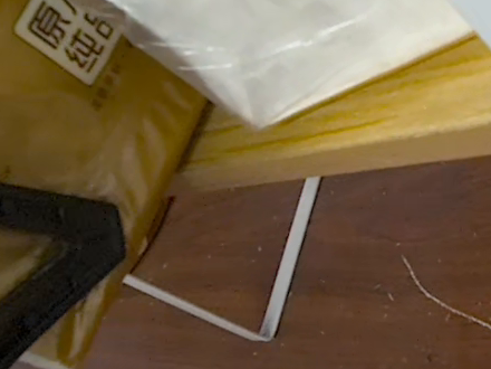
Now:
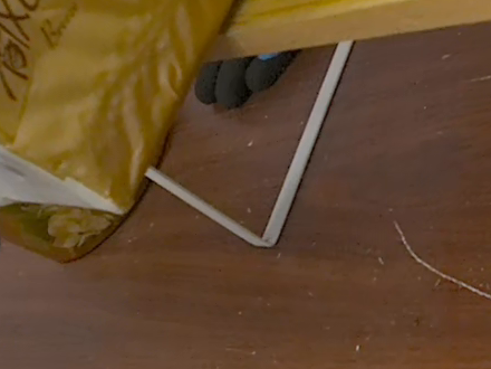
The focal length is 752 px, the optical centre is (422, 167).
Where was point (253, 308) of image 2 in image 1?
[268, 347]
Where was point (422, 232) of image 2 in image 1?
[430, 265]
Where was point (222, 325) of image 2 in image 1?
[238, 366]
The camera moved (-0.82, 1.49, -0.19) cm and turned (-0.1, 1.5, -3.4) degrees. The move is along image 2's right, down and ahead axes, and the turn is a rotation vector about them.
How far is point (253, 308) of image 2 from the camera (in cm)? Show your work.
In image 1: (268, 347)
Lens distortion: small, but non-square pixels can throw off triangulation
Estimated depth ≈ 42.7 cm
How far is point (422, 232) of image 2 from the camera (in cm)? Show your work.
In image 1: (430, 265)
Lens distortion: small, but non-square pixels can throw off triangulation
Estimated depth ≈ 38.3 cm
